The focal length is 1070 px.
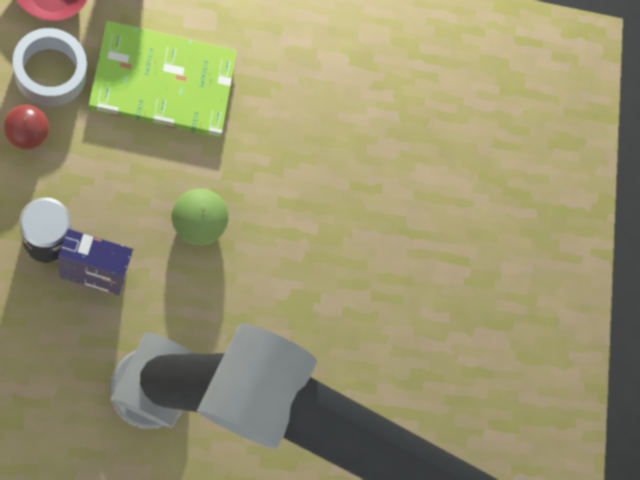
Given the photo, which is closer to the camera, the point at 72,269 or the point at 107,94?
the point at 72,269

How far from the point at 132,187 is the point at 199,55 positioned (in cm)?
22.3

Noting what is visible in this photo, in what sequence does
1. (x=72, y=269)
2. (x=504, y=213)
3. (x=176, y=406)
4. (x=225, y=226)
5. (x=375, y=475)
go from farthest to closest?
(x=504, y=213), (x=225, y=226), (x=72, y=269), (x=176, y=406), (x=375, y=475)

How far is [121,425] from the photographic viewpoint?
1492mm

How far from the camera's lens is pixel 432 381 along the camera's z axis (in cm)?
160.5

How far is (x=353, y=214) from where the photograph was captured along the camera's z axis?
163.0cm

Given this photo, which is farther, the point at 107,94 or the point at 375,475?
the point at 107,94

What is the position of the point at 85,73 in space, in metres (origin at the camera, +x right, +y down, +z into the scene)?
(-0.338, -0.240, 1.546)

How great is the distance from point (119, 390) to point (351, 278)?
425mm

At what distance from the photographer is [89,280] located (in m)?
1.468

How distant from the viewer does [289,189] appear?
1.616 m

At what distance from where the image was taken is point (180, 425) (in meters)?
1.509

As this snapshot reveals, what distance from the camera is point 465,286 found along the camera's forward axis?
5.404 feet

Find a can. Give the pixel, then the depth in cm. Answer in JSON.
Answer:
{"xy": [44, 229], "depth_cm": 140.2}

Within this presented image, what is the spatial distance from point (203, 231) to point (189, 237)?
0.93 inches

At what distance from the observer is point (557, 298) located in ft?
5.502

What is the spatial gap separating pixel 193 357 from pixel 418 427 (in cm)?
51.6

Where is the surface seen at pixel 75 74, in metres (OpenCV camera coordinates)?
(-0.348, -0.236, 1.529)
